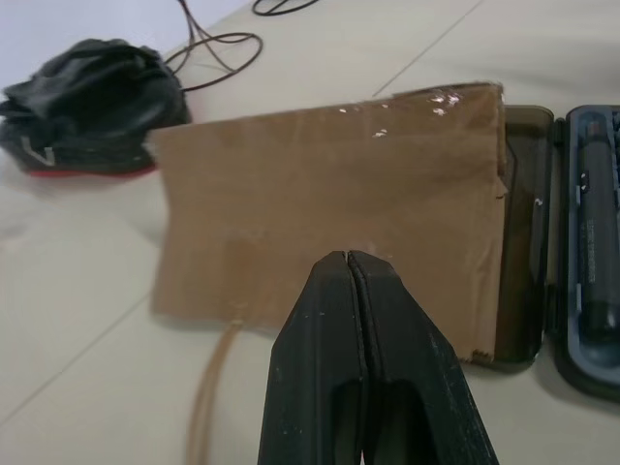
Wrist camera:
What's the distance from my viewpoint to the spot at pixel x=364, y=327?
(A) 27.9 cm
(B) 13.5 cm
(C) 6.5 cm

(C) 6.5 cm

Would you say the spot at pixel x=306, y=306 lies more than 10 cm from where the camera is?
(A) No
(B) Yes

(A) No

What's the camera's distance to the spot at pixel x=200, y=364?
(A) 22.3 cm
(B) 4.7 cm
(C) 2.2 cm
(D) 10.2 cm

(A) 22.3 cm

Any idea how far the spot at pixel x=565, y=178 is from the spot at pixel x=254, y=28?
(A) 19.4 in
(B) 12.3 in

(A) 19.4 in

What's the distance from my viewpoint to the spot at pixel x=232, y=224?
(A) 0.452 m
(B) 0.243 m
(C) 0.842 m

(B) 0.243 m

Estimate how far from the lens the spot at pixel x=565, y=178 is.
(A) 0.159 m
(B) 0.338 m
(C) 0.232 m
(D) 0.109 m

(C) 0.232 m

